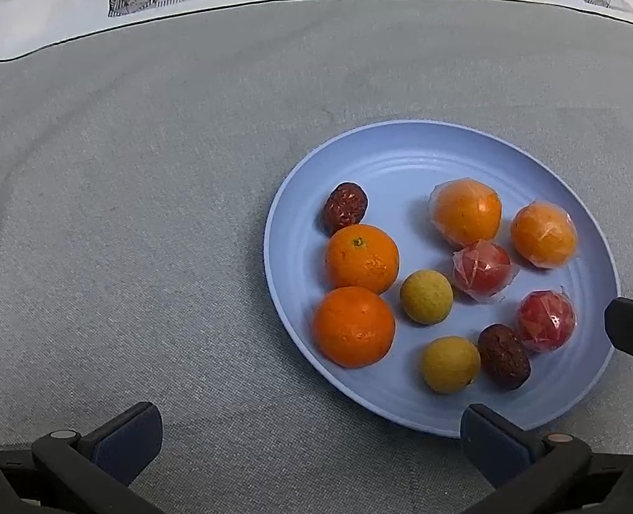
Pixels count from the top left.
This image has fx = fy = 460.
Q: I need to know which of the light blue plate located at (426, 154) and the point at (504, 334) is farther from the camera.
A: light blue plate located at (426, 154)
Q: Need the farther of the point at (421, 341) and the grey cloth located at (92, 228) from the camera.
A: grey cloth located at (92, 228)
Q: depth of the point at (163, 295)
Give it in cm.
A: 24.1
